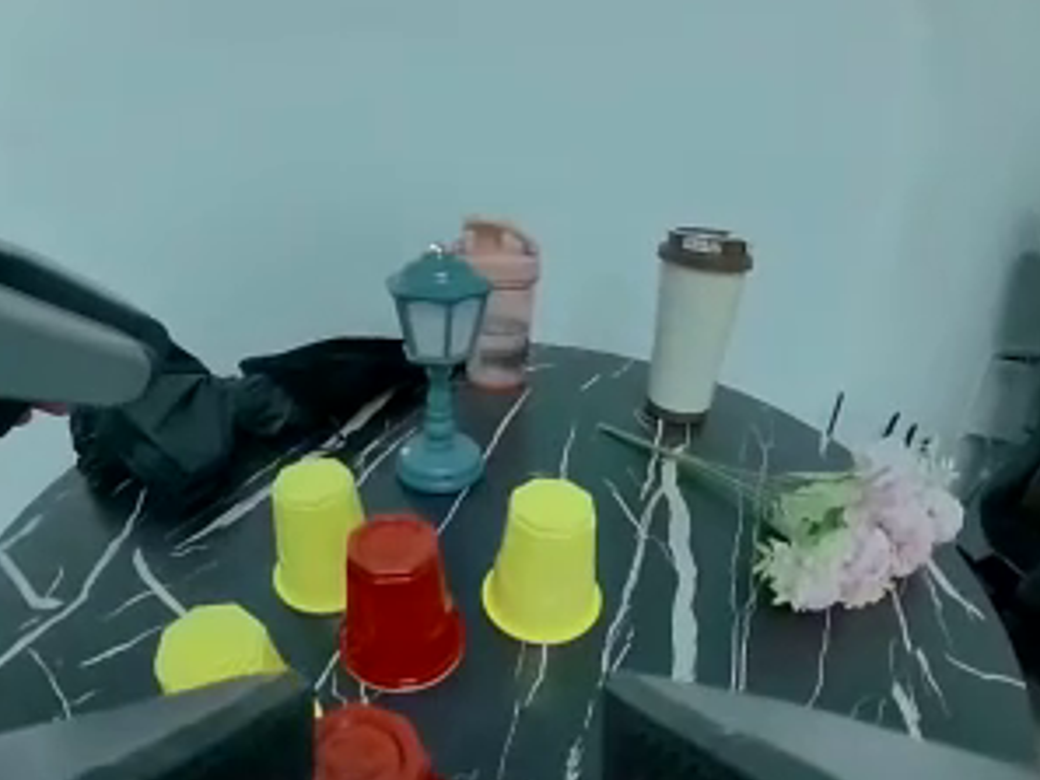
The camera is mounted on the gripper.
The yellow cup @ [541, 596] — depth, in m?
0.288 metres
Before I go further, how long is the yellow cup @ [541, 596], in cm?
9.5 centimetres
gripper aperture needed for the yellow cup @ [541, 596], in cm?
5.5 centimetres
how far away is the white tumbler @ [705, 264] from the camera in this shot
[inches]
17.2 inches
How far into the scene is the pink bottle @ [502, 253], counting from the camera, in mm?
533 millimetres
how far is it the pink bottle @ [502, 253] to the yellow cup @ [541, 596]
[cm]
36.9 centimetres
